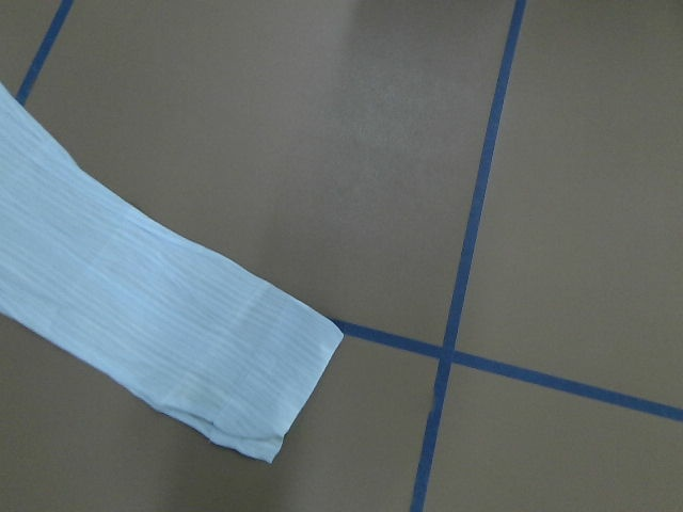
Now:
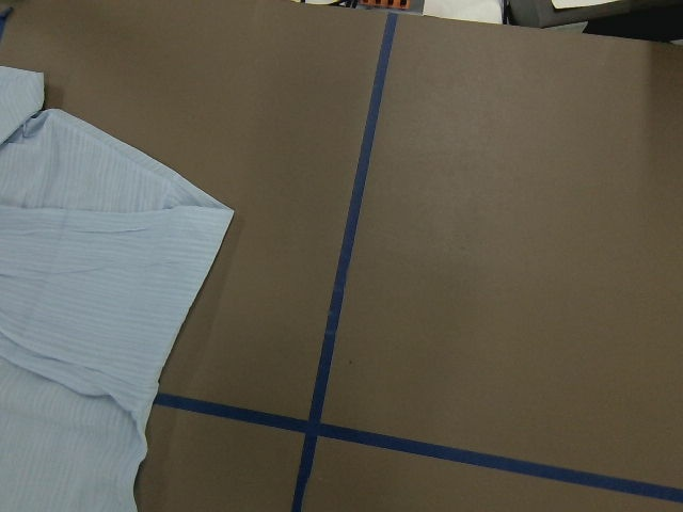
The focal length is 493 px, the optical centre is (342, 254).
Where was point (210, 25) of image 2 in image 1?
out of view
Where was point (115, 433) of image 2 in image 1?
out of view
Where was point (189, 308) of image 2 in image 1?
out of view
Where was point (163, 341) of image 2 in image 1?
out of view
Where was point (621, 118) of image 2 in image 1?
out of view
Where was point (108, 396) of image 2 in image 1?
out of view
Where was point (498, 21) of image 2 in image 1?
out of view
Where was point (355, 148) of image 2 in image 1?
out of view
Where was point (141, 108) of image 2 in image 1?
out of view
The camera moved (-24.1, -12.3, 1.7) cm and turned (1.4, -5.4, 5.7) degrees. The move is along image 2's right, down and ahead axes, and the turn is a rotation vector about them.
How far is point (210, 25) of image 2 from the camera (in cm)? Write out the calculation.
In image 1: out of view, so can't triangulate
Depth by eye ≈ 50.0 cm
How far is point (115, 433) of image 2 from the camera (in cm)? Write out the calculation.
In image 1: out of view, so can't triangulate
Depth by eye ≈ 40.4 cm
